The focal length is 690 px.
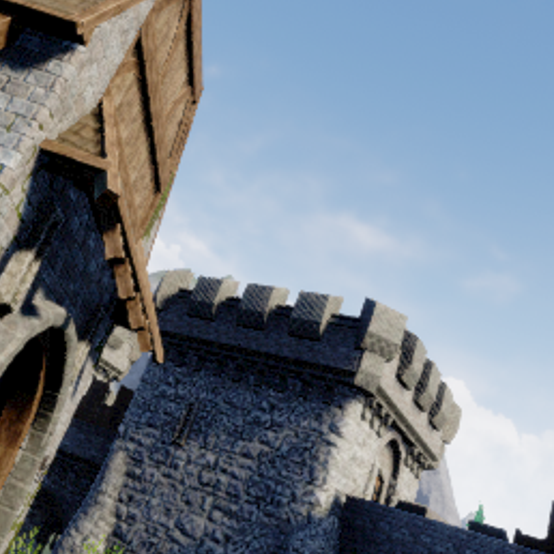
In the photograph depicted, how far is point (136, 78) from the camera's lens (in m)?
8.91

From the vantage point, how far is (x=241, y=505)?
25.7 meters

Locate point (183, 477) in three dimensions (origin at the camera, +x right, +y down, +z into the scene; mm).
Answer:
(-3759, 7655, 27147)

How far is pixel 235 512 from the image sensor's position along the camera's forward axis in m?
25.7

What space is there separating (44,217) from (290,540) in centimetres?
1969

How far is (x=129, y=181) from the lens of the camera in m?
9.99

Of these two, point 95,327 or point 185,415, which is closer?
point 95,327

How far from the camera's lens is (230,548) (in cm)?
2512

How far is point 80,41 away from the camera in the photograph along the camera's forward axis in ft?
21.9

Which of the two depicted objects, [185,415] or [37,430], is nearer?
[37,430]

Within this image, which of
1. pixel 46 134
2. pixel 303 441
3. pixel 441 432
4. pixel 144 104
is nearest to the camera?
pixel 46 134

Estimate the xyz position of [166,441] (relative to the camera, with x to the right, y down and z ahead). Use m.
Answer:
(-4.62, 6.55, 28.24)

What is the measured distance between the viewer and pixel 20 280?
23.4 feet

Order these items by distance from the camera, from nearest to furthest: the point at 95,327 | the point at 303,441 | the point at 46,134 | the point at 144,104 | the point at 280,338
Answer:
the point at 46,134, the point at 144,104, the point at 95,327, the point at 303,441, the point at 280,338

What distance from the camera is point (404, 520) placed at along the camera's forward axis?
2450 cm

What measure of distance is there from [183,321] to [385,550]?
12075 millimetres

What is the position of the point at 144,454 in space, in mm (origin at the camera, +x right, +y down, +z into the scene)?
(-5520, 7109, 28347)

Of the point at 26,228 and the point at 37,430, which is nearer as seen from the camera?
the point at 26,228

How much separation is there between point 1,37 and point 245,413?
22407 mm

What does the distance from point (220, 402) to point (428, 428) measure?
391 inches

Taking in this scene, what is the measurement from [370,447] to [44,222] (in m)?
22.3

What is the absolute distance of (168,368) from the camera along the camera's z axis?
29944mm

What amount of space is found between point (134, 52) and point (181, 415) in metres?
21.8
